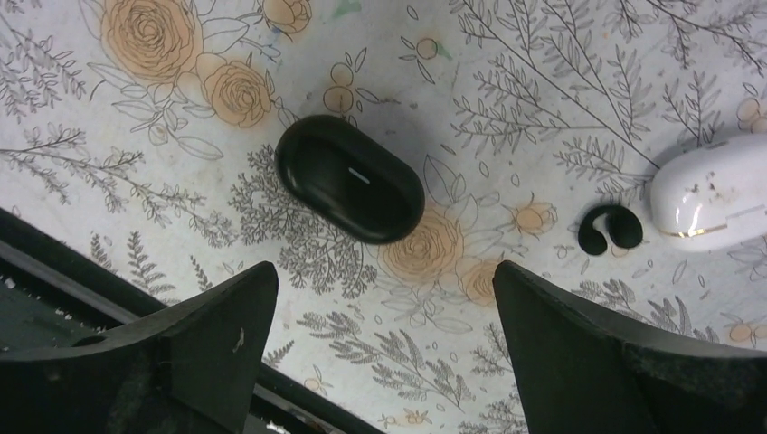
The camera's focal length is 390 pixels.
### What's the forward offset of the earbud from the fingertips along the tool axis, in centimetres?
3.0

### Would the gripper still be short of the white charging case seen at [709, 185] after advancing 4.5 centimetres in the direction it points? Reply YES or NO.
NO

### What lateral offset separates the earbud from the gripper's fingertips, in centimetres?
10.8 to the right

